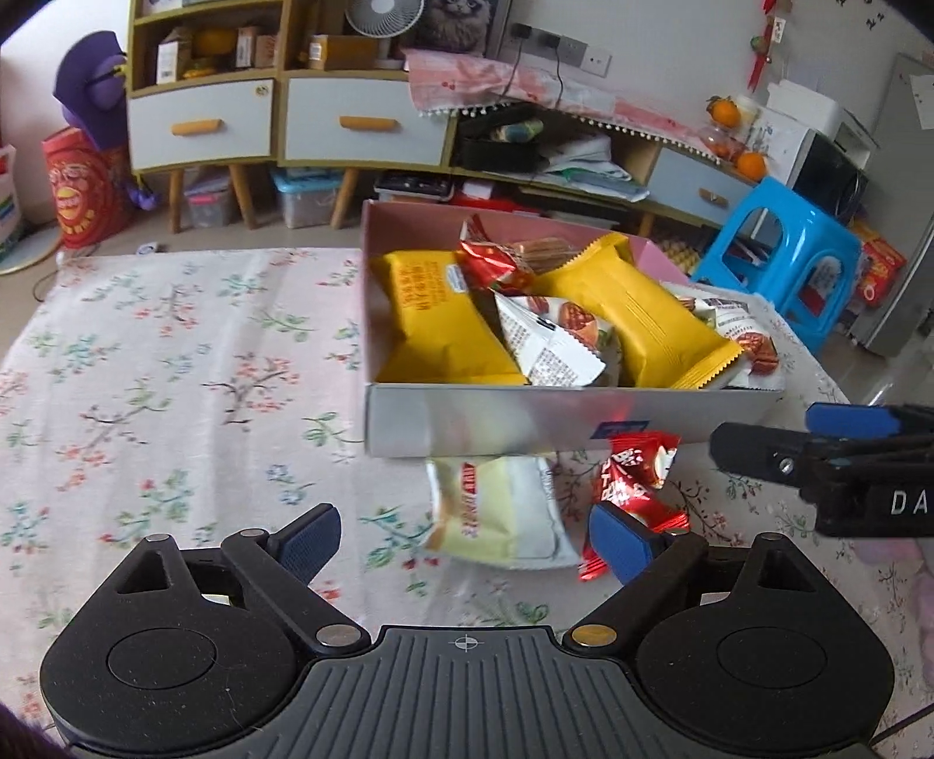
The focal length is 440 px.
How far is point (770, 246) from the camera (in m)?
1.167
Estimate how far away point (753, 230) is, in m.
1.124
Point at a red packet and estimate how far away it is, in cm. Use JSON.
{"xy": [640, 459], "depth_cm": 18.1}
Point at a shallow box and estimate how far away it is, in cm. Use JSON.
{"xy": [410, 420], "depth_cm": 18.0}
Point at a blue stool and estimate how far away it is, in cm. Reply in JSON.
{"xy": [812, 238], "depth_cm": 73.8}
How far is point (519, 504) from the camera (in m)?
0.171
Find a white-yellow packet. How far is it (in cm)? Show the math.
Pixel: (494, 507)
Edge pixels: (432, 512), (558, 512)
Apparent span = 558 - 432 = 126 px
Physical span: about 5.0 cm
Distance = focal length * physical span / apparent span = 440 * 5.0 / 126 = 17.5 cm
